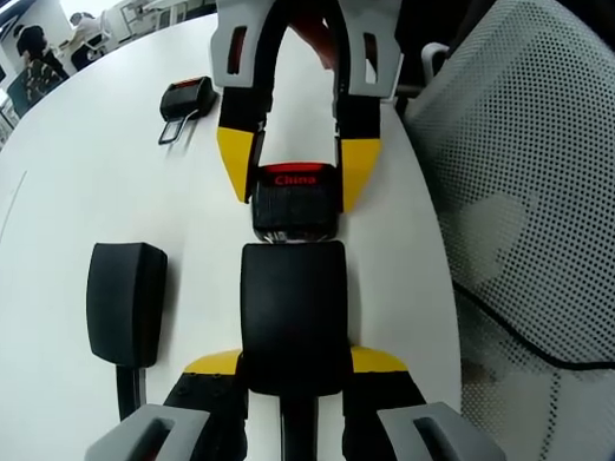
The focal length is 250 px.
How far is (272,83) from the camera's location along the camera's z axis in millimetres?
120

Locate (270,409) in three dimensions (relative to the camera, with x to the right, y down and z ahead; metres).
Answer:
(-0.018, 0.096, 0.108)

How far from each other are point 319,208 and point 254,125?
56mm

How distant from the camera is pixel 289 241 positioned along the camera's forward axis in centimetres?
13.4

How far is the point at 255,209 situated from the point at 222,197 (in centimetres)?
4.1

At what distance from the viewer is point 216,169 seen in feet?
0.56

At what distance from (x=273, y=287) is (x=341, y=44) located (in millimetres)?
121

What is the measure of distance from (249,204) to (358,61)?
0.11 meters

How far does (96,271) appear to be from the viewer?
0.345ft

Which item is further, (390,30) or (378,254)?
(378,254)

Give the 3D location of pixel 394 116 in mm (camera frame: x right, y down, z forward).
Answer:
(79, -101, 196)

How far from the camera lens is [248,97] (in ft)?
0.37

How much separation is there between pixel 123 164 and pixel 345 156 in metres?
0.20

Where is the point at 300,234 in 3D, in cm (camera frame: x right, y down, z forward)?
(-0.4, 0.2, 13.2)

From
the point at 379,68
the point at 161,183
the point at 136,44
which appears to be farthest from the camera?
the point at 136,44

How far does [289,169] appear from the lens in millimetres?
137

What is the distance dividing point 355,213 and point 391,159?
5.6 centimetres

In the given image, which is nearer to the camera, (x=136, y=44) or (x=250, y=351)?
(x=250, y=351)

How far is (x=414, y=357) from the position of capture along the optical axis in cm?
11.9

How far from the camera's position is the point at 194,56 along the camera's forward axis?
0.857 feet

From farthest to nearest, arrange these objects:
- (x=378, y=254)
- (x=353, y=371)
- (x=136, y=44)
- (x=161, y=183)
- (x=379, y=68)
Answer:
(x=136, y=44)
(x=161, y=183)
(x=378, y=254)
(x=379, y=68)
(x=353, y=371)

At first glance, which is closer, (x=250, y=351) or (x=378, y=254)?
(x=250, y=351)

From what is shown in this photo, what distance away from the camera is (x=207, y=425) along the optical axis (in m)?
0.05
